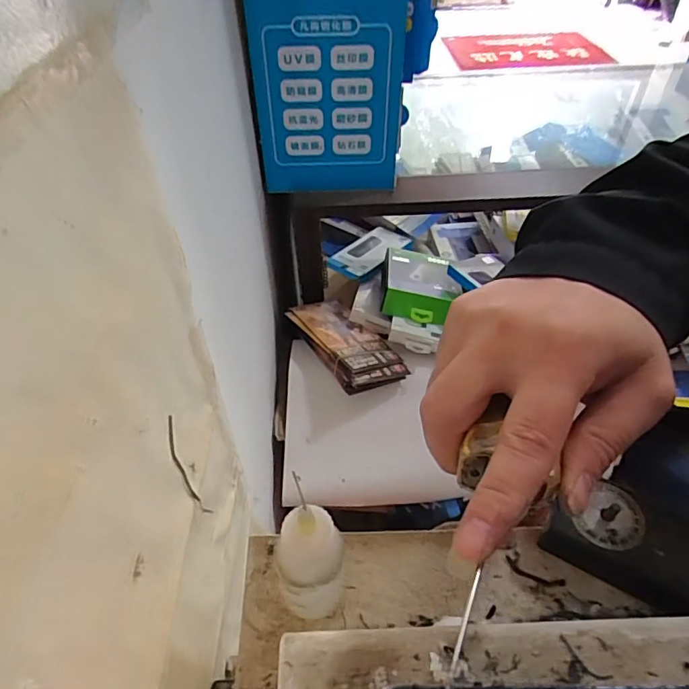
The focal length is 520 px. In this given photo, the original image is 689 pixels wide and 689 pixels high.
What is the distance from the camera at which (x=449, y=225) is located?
48.05 inches

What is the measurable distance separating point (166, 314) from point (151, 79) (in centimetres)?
38.6

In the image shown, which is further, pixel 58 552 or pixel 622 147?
pixel 622 147

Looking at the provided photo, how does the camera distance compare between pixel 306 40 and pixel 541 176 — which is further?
pixel 541 176

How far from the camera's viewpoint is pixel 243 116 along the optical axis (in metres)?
0.715

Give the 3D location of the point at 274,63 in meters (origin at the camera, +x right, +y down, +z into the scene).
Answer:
(-0.099, -0.397, 0.727)

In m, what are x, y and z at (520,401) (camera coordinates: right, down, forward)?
(0.067, 0.022, 0.196)

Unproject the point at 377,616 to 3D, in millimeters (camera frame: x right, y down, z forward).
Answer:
(19, 154, 292)

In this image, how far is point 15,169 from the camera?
20.1 cm

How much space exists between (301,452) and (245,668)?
0.586 m

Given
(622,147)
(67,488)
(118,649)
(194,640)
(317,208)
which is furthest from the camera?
(622,147)

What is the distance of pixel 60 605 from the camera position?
219 millimetres

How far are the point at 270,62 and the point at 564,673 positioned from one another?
0.762m

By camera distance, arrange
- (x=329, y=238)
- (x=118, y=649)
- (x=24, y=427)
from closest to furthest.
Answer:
(x=24, y=427) → (x=118, y=649) → (x=329, y=238)

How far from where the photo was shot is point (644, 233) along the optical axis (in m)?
0.246

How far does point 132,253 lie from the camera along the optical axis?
1.007 ft

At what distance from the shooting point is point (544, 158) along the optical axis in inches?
53.76

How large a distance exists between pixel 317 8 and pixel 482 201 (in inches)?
15.65

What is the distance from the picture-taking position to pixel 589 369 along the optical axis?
19.6cm

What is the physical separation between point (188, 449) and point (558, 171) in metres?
0.856

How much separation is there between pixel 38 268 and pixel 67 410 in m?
0.064

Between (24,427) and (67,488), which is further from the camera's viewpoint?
(67,488)

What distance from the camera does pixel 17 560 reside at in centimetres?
19.2
